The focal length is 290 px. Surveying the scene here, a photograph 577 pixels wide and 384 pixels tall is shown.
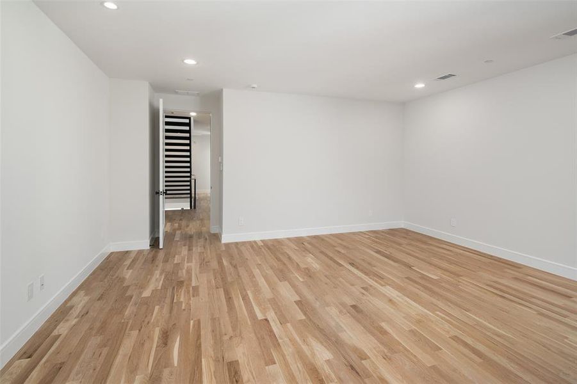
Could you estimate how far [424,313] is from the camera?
8.17ft

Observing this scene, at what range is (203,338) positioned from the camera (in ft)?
6.86

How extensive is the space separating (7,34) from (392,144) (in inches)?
220

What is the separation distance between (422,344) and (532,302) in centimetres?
150

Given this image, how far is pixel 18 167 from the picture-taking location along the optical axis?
1.99m

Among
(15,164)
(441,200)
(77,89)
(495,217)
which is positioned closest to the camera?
(15,164)

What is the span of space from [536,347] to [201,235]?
4.67 m

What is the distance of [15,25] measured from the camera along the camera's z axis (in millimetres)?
1957

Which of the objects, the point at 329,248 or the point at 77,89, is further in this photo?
the point at 329,248

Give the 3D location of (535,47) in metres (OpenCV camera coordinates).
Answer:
(2.60, -1.52, 2.99)

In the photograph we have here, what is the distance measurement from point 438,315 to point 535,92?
3172 millimetres

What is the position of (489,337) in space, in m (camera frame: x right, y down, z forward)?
(1.50, 1.09, 2.13)

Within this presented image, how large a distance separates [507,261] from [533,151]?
1495mm

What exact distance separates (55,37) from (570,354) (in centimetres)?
473

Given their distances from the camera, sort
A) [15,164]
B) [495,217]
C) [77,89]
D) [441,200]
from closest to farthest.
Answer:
[15,164]
[77,89]
[495,217]
[441,200]

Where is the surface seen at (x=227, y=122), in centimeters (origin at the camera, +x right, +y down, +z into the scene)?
(-101, -115, 470)

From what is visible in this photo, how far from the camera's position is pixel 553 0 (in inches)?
84.4

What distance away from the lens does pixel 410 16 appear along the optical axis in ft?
7.81

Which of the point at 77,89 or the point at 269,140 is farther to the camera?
the point at 269,140

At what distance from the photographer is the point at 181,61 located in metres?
3.44

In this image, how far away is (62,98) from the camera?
8.75 ft

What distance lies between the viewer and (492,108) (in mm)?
4117

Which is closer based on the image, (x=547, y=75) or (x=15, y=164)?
(x=15, y=164)
